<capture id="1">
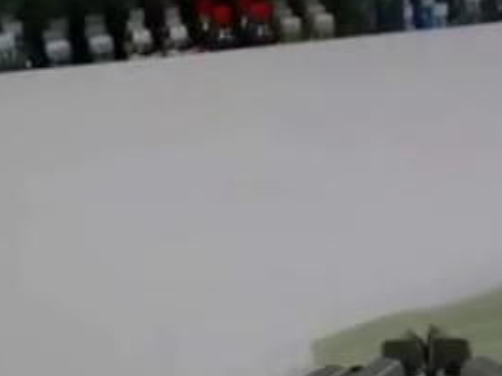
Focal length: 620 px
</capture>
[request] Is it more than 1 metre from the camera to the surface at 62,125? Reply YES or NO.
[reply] NO
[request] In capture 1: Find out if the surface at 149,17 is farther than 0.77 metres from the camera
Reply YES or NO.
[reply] YES
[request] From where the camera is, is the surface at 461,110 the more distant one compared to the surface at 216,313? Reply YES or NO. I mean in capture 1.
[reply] YES
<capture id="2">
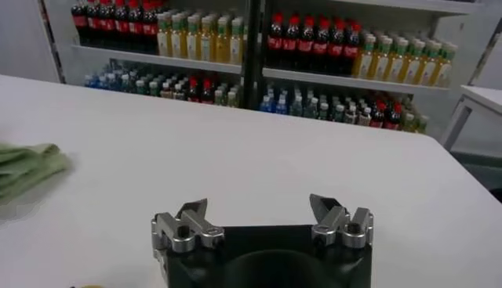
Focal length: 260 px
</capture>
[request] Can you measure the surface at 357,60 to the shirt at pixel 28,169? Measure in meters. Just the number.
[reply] 1.266
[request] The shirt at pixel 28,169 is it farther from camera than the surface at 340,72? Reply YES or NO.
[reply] NO
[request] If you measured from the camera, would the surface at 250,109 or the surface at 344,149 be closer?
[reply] surface at 344,149
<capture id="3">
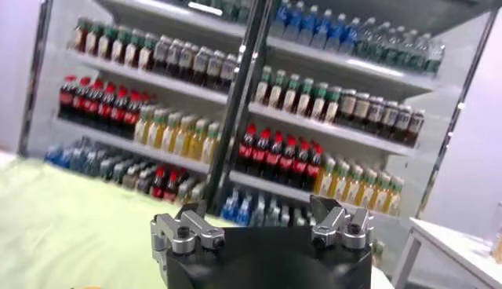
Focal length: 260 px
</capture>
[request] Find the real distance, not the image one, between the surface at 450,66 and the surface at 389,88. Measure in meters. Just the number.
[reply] 0.302
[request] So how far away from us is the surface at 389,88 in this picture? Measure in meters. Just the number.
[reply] 1.252
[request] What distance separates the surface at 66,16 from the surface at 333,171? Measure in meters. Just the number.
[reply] 1.507
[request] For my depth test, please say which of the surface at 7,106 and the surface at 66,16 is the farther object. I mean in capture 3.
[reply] surface at 7,106
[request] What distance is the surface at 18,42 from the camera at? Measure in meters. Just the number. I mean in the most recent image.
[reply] 1.977
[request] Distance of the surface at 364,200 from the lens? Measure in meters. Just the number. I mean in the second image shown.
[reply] 0.393
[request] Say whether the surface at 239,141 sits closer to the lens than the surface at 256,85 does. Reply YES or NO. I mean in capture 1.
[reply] YES
